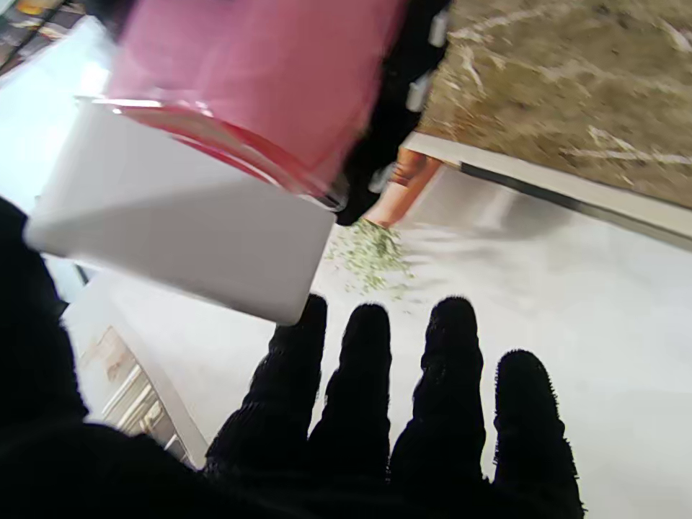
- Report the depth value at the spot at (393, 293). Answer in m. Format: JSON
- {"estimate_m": 0.629}
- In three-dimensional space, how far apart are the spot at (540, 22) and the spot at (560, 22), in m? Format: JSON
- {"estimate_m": 0.016}
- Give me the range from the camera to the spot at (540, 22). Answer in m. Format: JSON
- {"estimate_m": 0.350}
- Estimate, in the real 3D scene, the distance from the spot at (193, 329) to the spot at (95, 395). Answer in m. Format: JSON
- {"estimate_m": 0.275}
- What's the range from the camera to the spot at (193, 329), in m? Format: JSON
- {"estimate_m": 0.769}
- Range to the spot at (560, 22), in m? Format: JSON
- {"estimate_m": 0.340}
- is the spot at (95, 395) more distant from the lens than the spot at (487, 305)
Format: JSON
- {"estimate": true}
